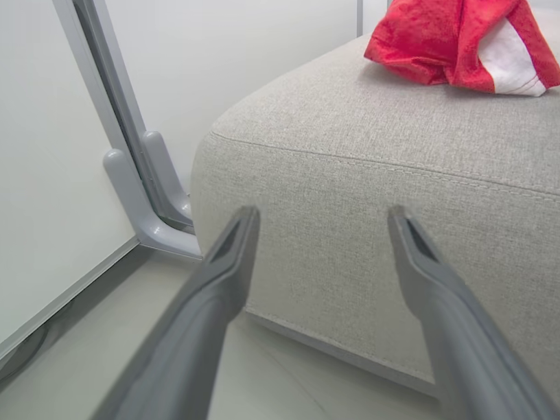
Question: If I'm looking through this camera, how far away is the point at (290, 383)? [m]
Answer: ~0.475 meters

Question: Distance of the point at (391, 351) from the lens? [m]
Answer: ~0.327 meters

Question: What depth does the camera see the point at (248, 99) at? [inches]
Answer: ~15.7 inches

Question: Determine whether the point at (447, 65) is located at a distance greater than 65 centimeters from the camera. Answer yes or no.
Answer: no

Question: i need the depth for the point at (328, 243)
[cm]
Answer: ~29.4 centimeters

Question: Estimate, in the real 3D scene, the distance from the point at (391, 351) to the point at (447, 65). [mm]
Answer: ~281 millimeters

